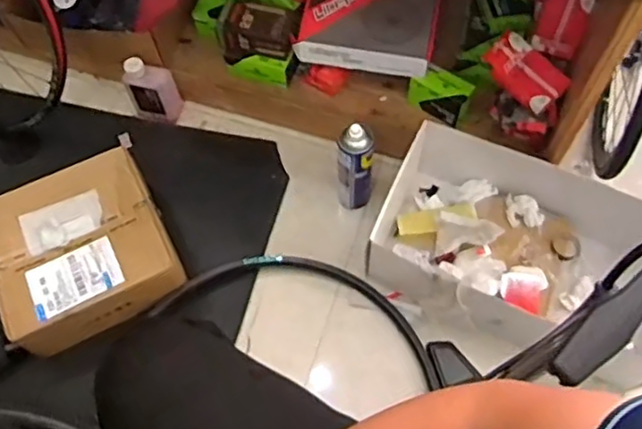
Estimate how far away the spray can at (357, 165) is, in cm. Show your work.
Opposite edges: (355, 122), (355, 209)
True size ≈ 15.8 cm
Apparent size = 209 - 122 = 87 px
Focal length ≈ 630 px
Depth = focal length * true size / apparent size = 630 * 15.8 / 87 = 114.4 cm
